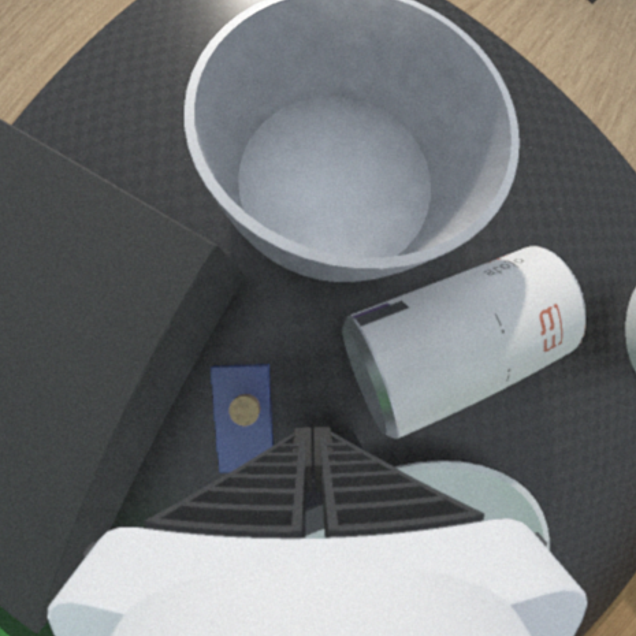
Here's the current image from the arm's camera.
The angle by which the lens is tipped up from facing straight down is 4 deg.
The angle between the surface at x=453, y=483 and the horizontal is 25 deg.
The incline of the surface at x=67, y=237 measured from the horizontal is 0 deg.
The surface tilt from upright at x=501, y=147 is 0 deg.
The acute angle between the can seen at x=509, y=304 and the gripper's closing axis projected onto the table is 19 deg.
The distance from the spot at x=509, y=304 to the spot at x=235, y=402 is 6in.
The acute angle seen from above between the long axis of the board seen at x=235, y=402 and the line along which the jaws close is 89 deg.
